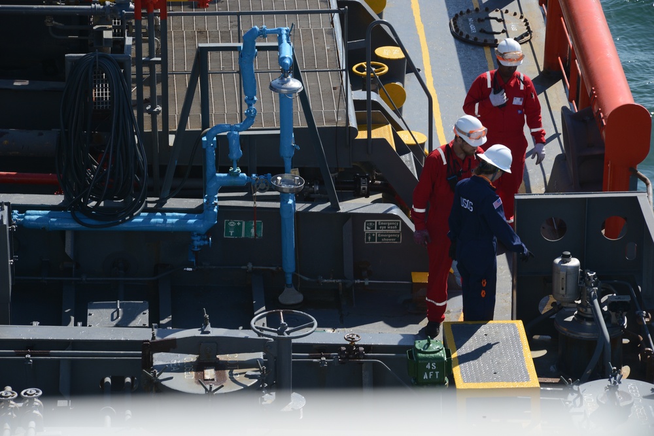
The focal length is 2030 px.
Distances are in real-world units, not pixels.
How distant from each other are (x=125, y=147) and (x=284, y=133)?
4.25 ft

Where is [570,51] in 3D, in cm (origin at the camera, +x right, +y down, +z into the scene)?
(249, -171, 2072)

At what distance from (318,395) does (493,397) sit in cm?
157

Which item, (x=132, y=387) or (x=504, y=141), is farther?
(x=504, y=141)

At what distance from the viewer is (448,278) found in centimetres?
1655

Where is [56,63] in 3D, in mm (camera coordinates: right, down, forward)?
(-2631, -1508, 19703)

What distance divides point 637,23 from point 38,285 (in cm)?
2430

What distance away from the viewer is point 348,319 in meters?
16.0

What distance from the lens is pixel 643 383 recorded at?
11969 millimetres

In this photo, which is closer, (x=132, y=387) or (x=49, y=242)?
(x=132, y=387)

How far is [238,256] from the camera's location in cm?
1647

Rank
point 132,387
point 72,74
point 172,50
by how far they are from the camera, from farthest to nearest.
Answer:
1. point 172,50
2. point 72,74
3. point 132,387

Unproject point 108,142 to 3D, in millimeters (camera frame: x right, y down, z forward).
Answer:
(-1680, -583, 15555)

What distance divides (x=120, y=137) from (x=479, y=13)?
925 centimetres

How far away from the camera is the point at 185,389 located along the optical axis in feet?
38.5

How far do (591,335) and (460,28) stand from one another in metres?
10.4

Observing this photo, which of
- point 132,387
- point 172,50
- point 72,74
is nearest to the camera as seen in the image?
point 132,387

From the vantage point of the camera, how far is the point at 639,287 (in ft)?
47.4

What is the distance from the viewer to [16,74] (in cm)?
1989

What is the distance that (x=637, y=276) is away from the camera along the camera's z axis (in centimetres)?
1449

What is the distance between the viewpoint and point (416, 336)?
13.2 m

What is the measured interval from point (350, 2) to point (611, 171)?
247 inches

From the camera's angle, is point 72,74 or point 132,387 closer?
point 132,387
